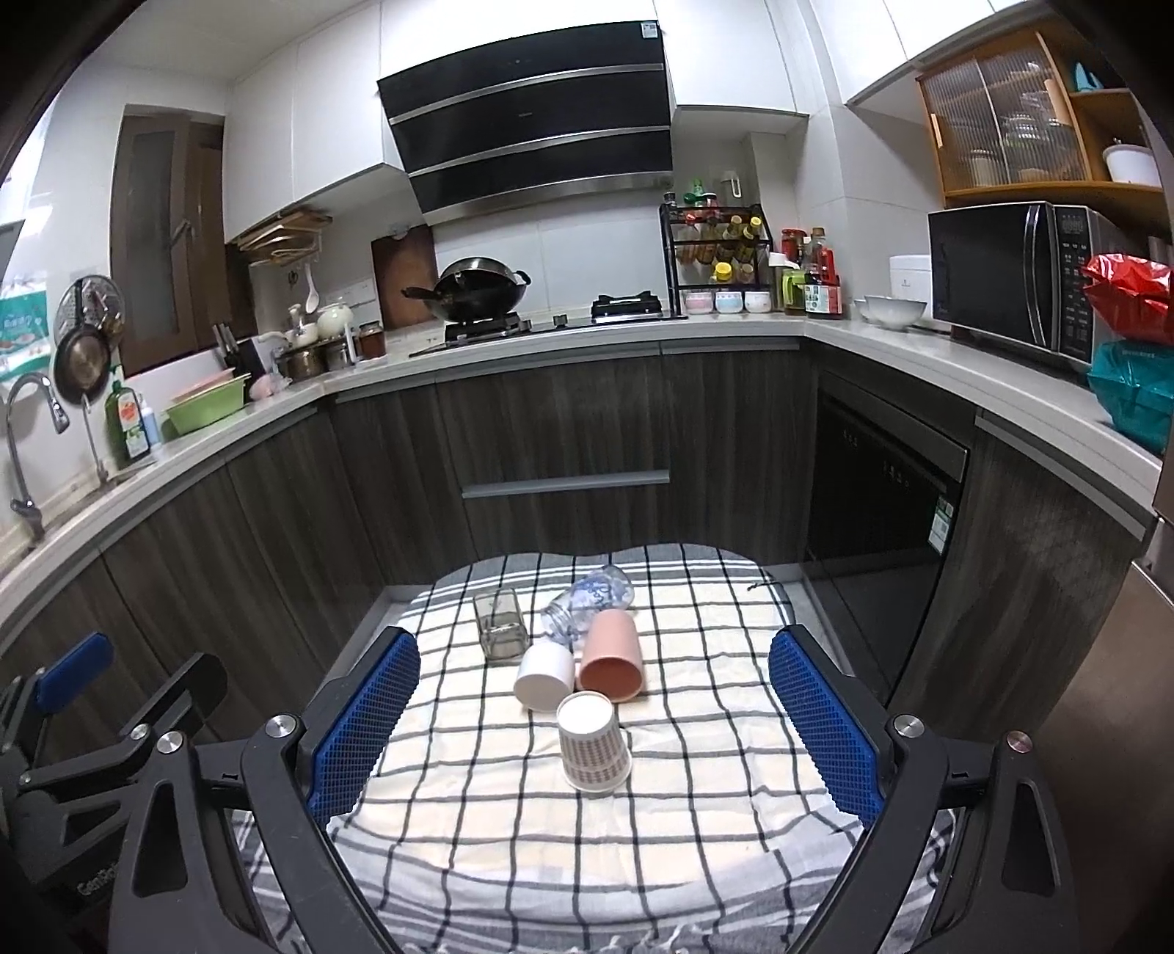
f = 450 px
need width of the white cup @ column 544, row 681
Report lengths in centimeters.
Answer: 6.3 centimetres.
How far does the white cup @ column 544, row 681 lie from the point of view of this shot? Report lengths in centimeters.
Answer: 46.7 centimetres.
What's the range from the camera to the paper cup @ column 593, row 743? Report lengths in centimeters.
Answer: 35.9 centimetres.
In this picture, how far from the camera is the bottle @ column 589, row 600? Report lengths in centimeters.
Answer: 58.1 centimetres.
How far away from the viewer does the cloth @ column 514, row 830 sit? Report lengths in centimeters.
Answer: 34.5 centimetres.
